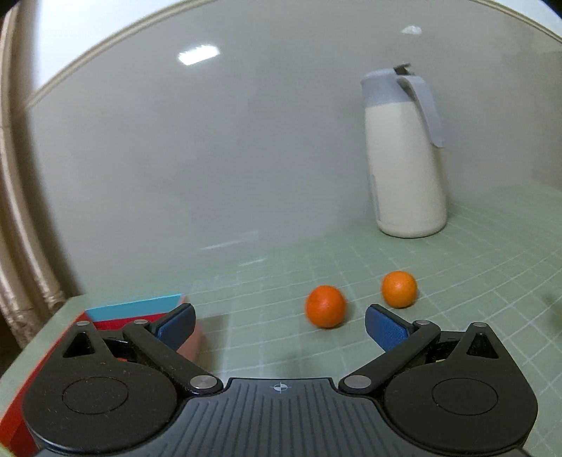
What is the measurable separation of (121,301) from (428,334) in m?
0.48

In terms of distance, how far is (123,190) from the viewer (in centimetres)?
45.9

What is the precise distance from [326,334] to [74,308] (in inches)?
20.47

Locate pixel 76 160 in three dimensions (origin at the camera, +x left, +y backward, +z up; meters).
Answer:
(0.453, -0.431, 0.181)

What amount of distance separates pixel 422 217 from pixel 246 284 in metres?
0.28

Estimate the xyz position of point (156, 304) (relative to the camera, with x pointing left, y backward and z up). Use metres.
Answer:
(0.139, -0.267, -0.069)

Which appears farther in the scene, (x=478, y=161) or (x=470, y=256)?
(x=478, y=161)

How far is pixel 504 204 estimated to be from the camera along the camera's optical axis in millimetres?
380

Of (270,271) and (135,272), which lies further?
(135,272)

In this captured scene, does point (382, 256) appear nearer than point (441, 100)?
Yes

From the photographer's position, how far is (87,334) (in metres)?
0.07

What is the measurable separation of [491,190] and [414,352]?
0.62 meters

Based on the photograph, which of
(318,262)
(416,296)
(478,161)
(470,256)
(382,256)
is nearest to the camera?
(416,296)

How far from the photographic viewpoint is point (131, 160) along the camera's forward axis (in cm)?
44.0

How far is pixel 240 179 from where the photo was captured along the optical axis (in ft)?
1.51

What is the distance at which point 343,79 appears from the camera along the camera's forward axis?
0.40m

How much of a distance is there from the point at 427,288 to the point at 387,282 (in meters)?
0.06

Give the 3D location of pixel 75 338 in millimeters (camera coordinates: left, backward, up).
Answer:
(74, -69, -35)

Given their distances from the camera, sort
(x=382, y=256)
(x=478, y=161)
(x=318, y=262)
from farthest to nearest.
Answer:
1. (x=478, y=161)
2. (x=318, y=262)
3. (x=382, y=256)

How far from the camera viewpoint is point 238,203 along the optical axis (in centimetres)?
47.4

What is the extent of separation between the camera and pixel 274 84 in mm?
402

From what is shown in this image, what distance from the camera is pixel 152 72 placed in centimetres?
38.3

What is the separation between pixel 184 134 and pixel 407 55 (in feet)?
1.51
